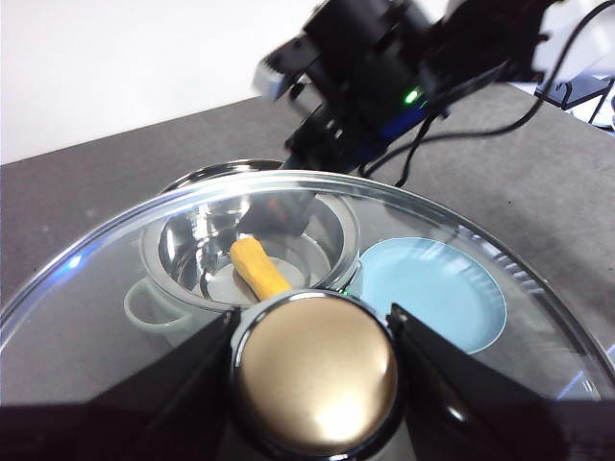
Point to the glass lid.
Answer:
(115, 317)

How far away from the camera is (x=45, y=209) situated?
678 millimetres

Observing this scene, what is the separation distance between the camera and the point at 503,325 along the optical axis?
1.681 ft

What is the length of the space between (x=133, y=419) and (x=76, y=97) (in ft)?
2.735

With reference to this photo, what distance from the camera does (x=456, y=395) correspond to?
8.2 centimetres

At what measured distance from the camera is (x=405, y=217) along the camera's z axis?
0.207 metres

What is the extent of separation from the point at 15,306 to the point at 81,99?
71.4cm

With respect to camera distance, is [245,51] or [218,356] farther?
[245,51]

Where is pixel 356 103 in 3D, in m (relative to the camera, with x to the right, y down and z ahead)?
(0.030, -0.094, 0.322)

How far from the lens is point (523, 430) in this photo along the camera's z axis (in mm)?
62

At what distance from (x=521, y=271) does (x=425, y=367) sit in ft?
0.349

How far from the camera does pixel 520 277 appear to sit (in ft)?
0.600

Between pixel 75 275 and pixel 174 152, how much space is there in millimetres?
662

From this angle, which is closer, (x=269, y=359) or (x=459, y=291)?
(x=269, y=359)

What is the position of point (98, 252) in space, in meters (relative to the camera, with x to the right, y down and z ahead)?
(-0.092, 0.009, 0.186)

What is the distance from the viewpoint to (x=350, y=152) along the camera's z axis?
35.1 centimetres

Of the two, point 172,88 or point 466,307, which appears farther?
point 172,88

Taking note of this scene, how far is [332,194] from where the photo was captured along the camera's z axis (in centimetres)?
21.8
